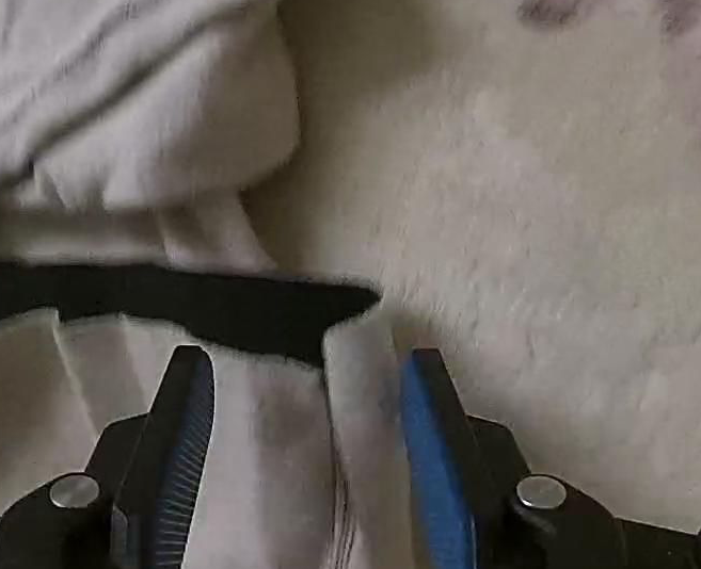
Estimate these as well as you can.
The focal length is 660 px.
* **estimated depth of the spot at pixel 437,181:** 14.1 centimeters.
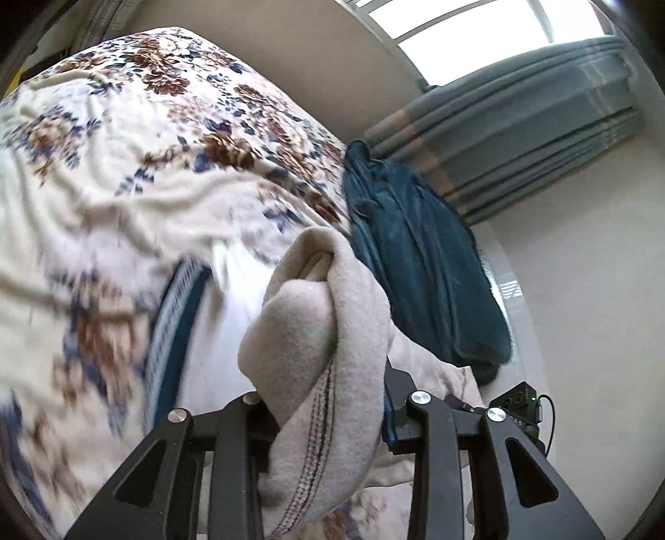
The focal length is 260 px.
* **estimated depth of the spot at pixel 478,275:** 77.6 centimeters.
